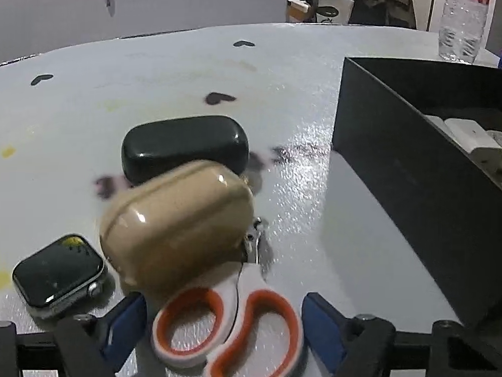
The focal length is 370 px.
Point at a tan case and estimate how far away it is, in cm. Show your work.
Pixel: (173, 226)
Endpoints: (107, 258), (251, 194)
Apparent size = √((251 - 107)² + (258 - 194)²) = 158 px
Physical size ≈ 7.2 cm
Depth = focal length × physical size / apparent size = 370 × 7.2 / 158 = 16.9 cm
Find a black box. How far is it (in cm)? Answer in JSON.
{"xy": [492, 249], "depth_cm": 13.1}
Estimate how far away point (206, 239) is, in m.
0.17
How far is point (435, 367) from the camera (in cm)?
6.9
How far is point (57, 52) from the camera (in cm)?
45.4
